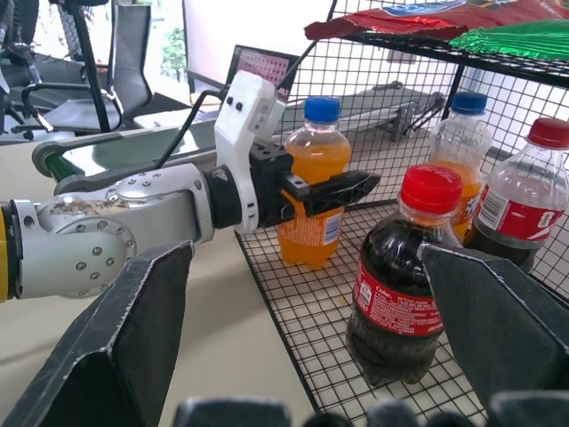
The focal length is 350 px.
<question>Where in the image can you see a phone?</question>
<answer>I can't spot any phone.</answer>
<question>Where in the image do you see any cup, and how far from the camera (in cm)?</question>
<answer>This photo doesn't show any cup.</answer>
